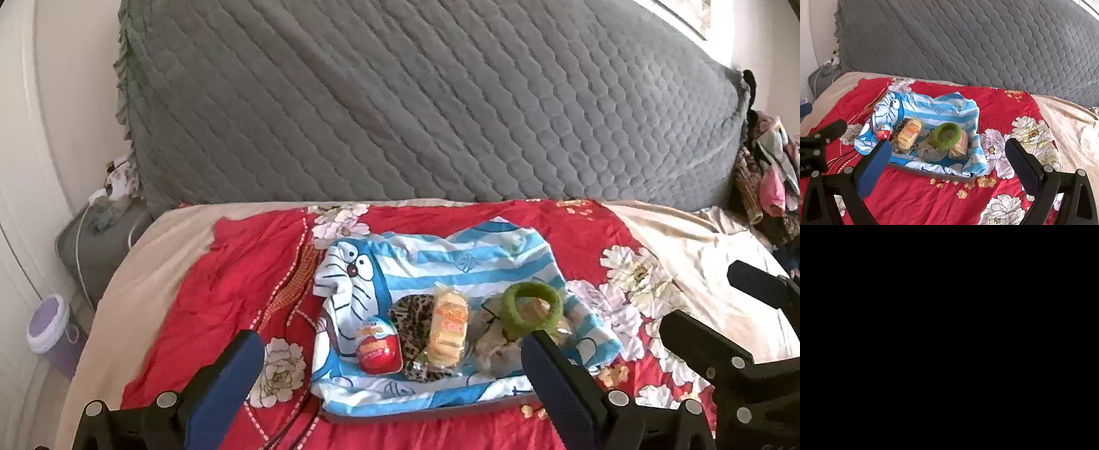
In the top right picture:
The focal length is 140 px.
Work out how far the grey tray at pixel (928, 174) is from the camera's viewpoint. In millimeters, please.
It's 272mm away.
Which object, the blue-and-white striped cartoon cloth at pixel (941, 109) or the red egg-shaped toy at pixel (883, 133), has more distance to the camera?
The blue-and-white striped cartoon cloth, by depth.
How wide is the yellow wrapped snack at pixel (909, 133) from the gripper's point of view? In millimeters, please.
Approximately 42mm.
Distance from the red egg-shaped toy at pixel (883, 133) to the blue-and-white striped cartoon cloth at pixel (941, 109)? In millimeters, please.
I get 188mm.
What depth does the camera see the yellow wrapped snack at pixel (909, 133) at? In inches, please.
Close to 12.6in.
